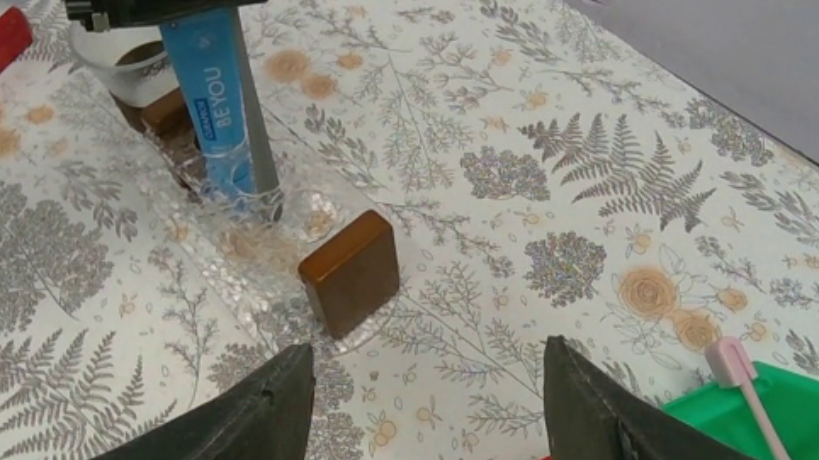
left/right distance from the fingertips to the pink toothbrush at (729, 360)
(in cm) Return JSON. Count right as positive.

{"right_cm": 16.6}

I need the approach-axis distance from the fingertips to the pink toothbrush at (729, 360). (in cm) Return JSON.

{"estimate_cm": 12.2}

